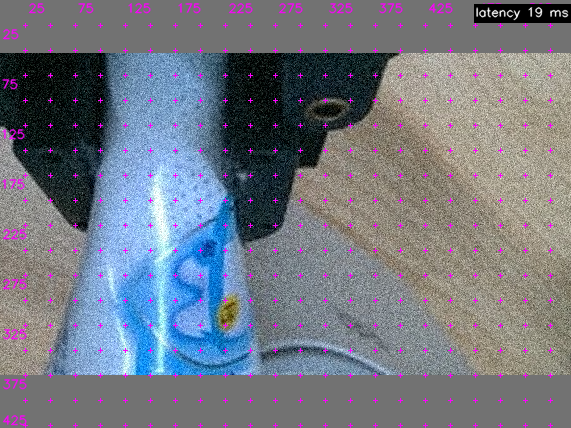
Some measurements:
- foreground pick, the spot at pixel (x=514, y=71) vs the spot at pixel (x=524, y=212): the spot at pixel (x=514, y=71)
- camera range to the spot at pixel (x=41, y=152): 7.1 centimetres
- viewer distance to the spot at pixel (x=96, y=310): 7.9 centimetres
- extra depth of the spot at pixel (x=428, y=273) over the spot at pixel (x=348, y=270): 8.5 centimetres
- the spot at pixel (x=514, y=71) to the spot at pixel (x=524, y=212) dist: 7.7 centimetres
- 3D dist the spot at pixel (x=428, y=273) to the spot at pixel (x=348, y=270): 9.9 centimetres
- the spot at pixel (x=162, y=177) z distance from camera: 8.1 centimetres
